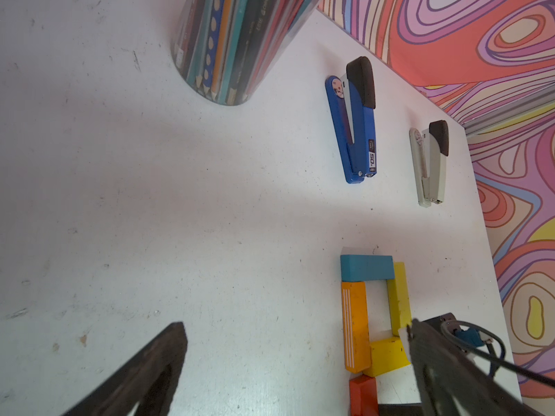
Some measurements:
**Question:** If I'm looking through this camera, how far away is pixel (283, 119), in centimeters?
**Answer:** The camera is 27.3 cm from pixel (283, 119).

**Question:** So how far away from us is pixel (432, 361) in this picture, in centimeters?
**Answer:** Estimated at 7.6 cm.

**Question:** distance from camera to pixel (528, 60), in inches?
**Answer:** Maybe 18.4 in.

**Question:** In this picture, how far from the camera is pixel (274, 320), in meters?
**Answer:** It's about 0.219 m away.

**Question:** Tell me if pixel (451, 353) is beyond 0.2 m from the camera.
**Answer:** no

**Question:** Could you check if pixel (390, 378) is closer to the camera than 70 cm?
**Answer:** yes

